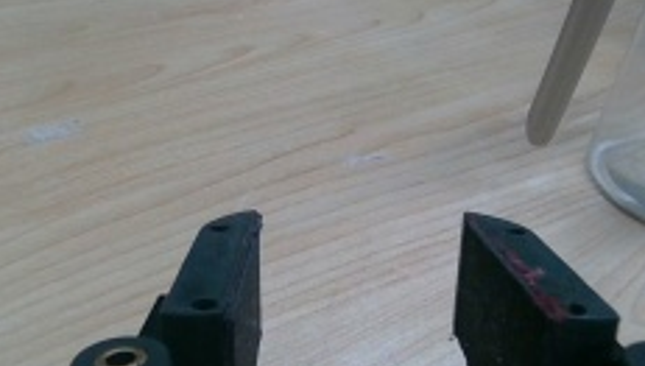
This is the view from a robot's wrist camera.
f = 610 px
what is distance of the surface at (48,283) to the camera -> 17.6 centimetres
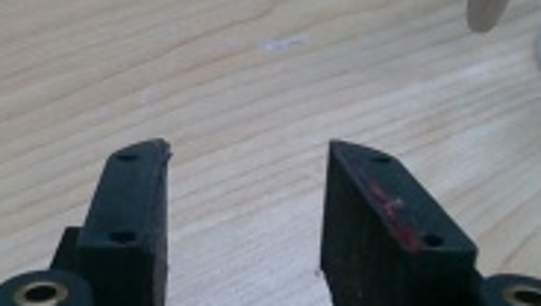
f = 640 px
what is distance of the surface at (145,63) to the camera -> 21.6 centimetres
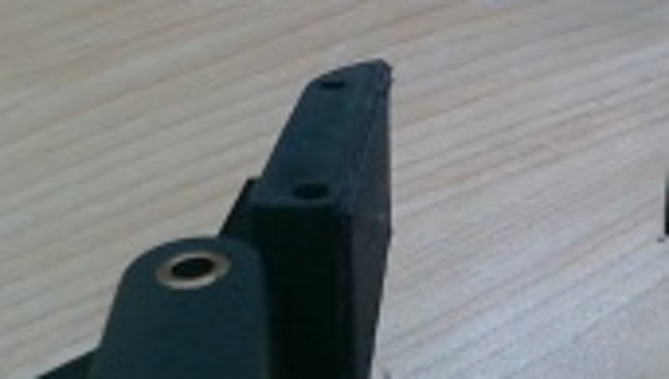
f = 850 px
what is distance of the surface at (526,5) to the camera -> 23.0 centimetres
